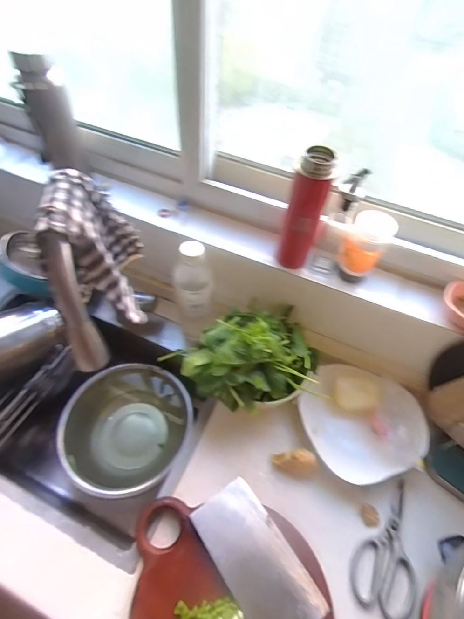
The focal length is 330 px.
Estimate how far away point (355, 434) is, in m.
0.613
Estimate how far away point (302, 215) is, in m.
0.525
